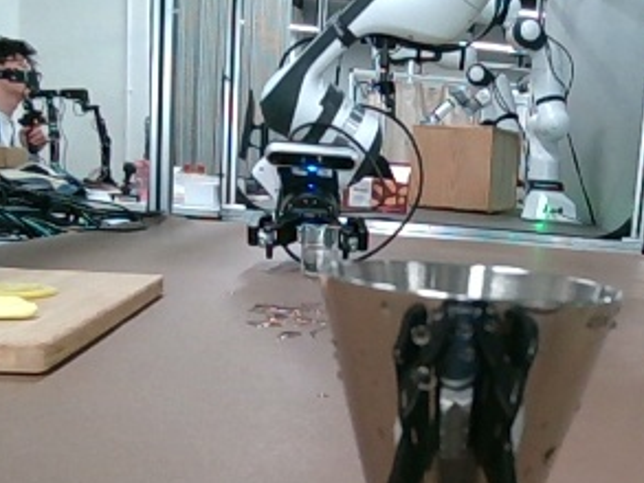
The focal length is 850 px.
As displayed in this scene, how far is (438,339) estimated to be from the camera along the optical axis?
0.112 m

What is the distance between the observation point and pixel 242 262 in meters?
1.173

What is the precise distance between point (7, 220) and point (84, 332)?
0.842 metres

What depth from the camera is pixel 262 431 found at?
426 millimetres

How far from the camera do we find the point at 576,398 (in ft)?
0.395

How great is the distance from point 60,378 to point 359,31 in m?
0.775

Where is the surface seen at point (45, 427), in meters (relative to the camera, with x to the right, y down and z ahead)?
(-0.129, 0.089, 0.421)

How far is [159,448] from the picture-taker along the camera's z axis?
39.5cm

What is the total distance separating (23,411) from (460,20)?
86.3 cm

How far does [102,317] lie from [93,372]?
105 millimetres

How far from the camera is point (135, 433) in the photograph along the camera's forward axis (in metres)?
0.416

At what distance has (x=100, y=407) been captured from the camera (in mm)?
457

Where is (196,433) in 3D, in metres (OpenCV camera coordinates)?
(-0.059, 0.093, 0.419)

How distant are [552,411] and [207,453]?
29.4cm

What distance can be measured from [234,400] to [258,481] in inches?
5.06

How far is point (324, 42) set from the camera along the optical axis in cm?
117.1

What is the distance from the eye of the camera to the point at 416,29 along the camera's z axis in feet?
3.776

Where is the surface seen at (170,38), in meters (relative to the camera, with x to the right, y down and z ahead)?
(-0.296, -0.406, 1.869)
